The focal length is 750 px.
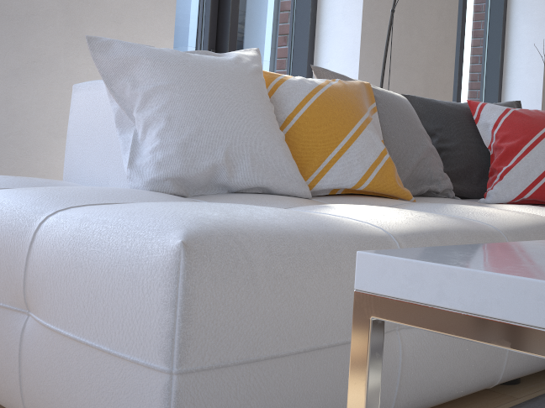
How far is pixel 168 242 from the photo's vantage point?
103cm

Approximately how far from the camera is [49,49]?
2.80 metres

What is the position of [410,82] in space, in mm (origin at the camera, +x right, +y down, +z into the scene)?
(841, -739, 4504)

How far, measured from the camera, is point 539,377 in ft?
6.56

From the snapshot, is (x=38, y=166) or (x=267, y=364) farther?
(x=38, y=166)

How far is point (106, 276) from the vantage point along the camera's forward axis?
1088mm

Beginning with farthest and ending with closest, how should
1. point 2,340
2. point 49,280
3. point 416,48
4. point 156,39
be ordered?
point 416,48, point 156,39, point 2,340, point 49,280

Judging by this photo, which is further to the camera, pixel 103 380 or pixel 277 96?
pixel 277 96

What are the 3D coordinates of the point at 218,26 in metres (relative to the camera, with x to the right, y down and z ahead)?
(-0.29, -0.95, 3.94)

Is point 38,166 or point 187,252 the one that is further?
point 38,166

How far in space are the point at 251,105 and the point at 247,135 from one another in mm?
96

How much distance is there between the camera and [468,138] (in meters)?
2.83

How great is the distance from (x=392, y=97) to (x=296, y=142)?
61 centimetres

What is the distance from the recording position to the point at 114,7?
2.98m

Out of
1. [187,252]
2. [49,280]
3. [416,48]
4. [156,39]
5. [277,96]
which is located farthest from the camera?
[416,48]

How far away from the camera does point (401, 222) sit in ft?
4.80

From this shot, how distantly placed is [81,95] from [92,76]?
0.84m

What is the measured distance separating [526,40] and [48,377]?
546 cm

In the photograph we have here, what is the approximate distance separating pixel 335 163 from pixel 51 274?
1.09 m

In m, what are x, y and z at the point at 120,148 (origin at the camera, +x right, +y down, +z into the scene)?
(-0.39, -0.14, 1.91)

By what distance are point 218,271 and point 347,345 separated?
0.31m

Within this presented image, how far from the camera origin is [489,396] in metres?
1.79

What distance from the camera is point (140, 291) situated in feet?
3.39
